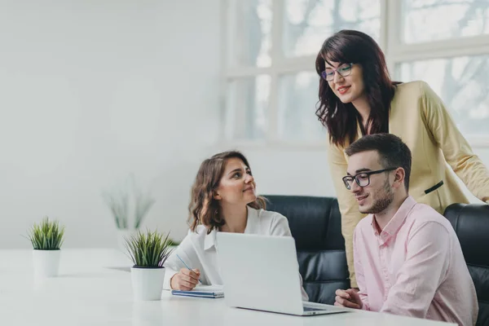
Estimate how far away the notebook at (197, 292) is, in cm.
254.1
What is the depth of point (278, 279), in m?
2.217
